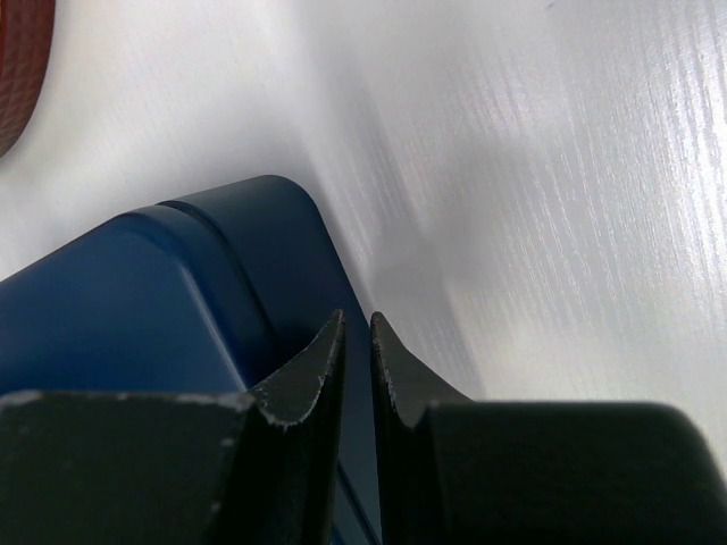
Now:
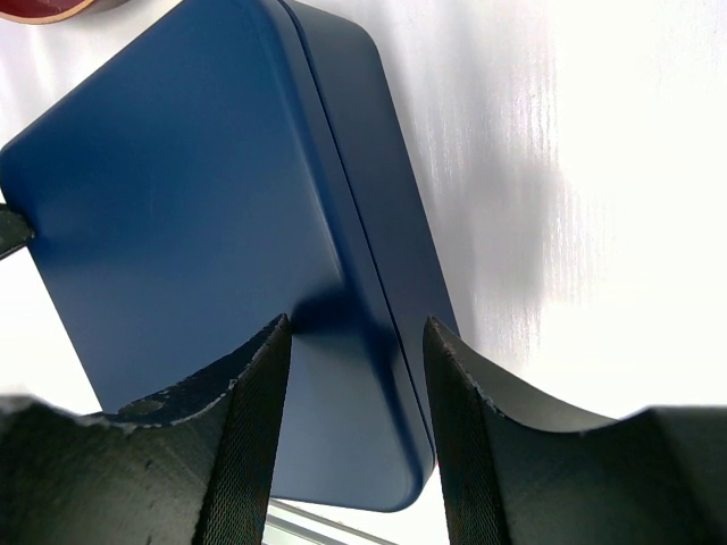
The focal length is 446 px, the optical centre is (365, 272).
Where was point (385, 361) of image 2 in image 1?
moved
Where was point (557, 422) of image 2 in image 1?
on the gripper
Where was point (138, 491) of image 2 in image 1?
on the gripper
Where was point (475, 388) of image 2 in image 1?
on the gripper
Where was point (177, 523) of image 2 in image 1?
on the gripper
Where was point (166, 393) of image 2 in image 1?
on the gripper
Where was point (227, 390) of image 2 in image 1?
on the gripper
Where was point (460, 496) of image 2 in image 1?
on the gripper
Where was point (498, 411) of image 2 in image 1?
on the gripper
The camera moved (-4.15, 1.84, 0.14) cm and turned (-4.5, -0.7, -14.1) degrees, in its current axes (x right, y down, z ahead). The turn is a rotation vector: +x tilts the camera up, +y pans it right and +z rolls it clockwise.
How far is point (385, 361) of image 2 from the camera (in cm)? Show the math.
In image 1: it moved, so can't triangulate
Depth by eye: about 13.8 cm
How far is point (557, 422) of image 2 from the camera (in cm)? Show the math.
In image 1: it moves with the camera, so can't triangulate
Depth by eye: about 6.8 cm
